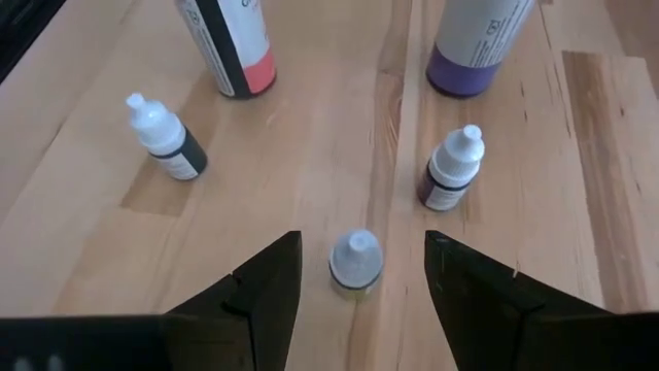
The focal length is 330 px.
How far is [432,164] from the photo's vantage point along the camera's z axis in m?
0.129

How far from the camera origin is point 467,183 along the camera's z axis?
0.425 feet

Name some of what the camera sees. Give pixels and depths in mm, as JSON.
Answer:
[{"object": "tiny food coloring bottle", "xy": [355, 265], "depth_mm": 101}]

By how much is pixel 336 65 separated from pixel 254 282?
0.152 metres

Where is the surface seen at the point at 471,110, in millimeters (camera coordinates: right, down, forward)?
(71, -40, 175)

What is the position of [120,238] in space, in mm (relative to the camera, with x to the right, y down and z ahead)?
(-96, 23, 148)

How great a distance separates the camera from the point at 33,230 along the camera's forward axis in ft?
0.494

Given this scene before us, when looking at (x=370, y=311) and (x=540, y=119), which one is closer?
(x=370, y=311)

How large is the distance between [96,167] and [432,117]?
0.565 ft

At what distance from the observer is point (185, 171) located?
153 mm

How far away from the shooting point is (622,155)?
6.35 inches

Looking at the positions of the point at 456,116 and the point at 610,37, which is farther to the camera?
the point at 610,37

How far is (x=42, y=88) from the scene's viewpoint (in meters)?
0.190

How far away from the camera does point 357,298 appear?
0.443 feet

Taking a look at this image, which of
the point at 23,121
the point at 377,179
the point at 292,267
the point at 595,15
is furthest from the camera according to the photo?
the point at 595,15

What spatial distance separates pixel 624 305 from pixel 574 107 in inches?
3.92

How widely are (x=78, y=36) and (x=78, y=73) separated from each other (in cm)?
3.3

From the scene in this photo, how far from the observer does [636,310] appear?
0.428ft
